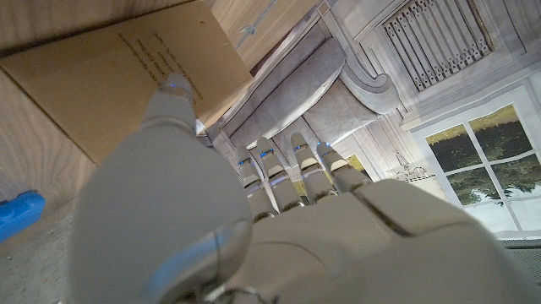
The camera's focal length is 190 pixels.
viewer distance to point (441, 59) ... 45.4 centimeters
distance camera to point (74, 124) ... 12.2 centimeters
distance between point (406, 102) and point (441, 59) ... 11.0 centimeters
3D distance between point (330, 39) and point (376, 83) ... 17.4 centimeters
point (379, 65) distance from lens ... 51.7 centimeters
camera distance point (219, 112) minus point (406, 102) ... -31.2 centimeters
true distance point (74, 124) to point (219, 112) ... 12.1 centimeters
